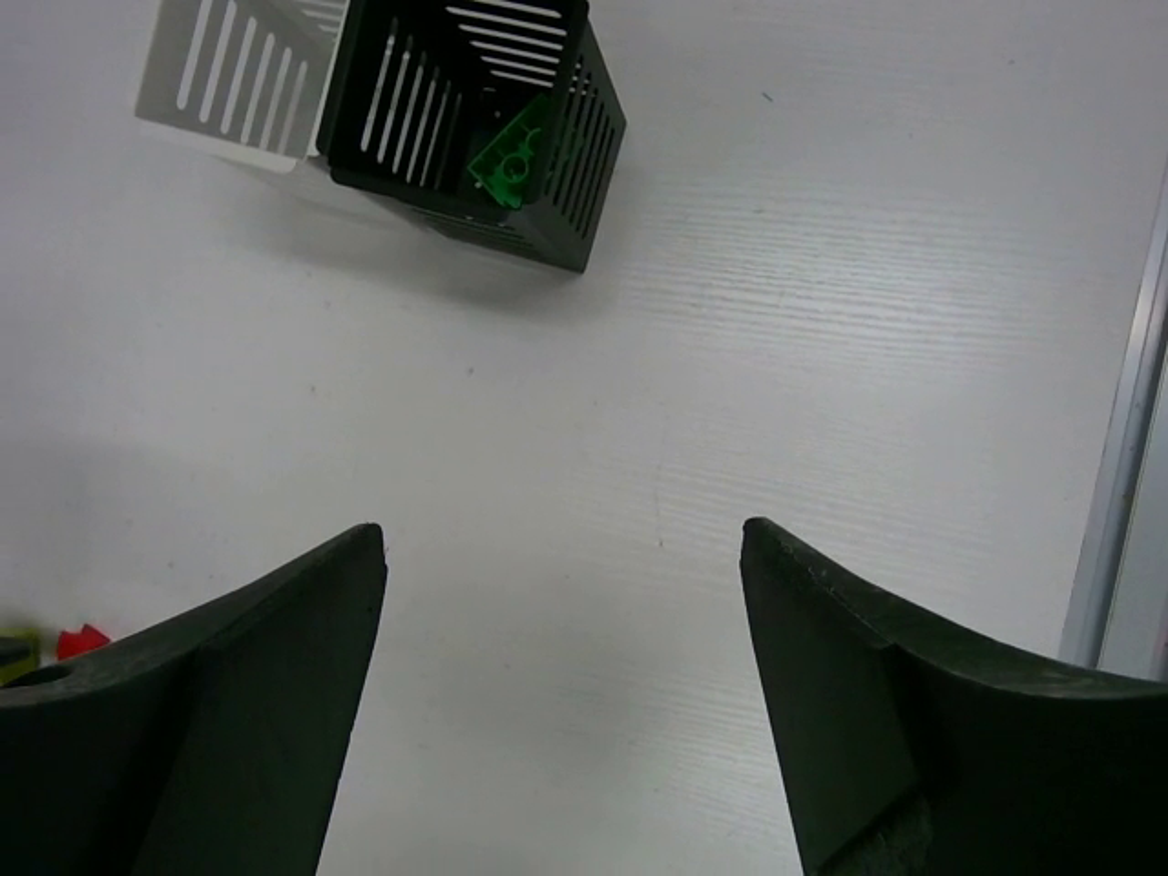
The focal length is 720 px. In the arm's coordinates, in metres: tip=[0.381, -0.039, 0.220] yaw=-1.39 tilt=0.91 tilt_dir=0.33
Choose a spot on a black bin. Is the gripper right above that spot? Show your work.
Black bin: at (471, 110)
Spot straight below the gripper: (656, 492)
Error right in the image ≈ -0.083 m
Error up in the image ≈ 0.184 m
Image right, in the arm's axes = (cos(yaw), sin(yaw)) = (cos(-1.39), sin(-1.39)) = (0.180, -0.984)
Image up, in the arm's axes = (-sin(yaw), cos(yaw)) = (0.984, 0.180)
Move = error right × image right + error up × image up = -0.083 × (0.180, -0.984) + 0.184 × (0.984, 0.180) = (0.166, 0.115) m
New position = tip + move = (0.381, -0.039) + (0.166, 0.115) = (0.547, 0.076) m
Length of the move = √(0.166² + 0.115²) = 0.202 m
Lined up (within 0.02 m)? 0.202 ≥ 0.02, so no
